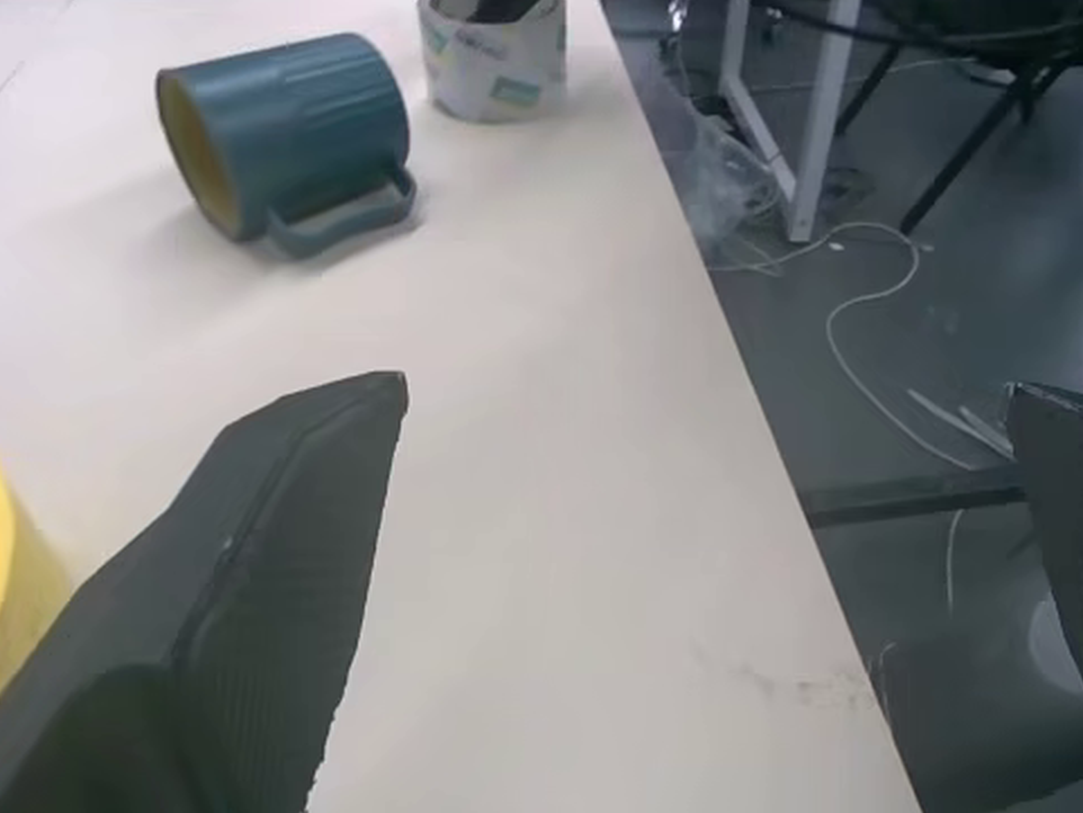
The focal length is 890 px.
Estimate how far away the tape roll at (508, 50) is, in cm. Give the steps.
Real size ~ 8.5 cm
Opposite edges: (424, 50), (564, 50)
Size in pixels = 564 - 424 = 140 px
Distance = focal length * real size / size in pixels = 890 * 8.5 / 140 = 54.0 cm
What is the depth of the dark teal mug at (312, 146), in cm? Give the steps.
Real size ~ 11.0 cm
Opposite edges: (183, 174), (408, 127)
Size in pixels = sqrt((408 - 183)**2 + (174 - 127)**2) = 230 px
Distance = focal length * real size / size in pixels = 890 * 11.0 / 230 = 42.6 cm
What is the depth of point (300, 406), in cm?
8.4
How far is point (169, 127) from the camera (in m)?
0.427
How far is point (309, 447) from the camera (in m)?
0.074
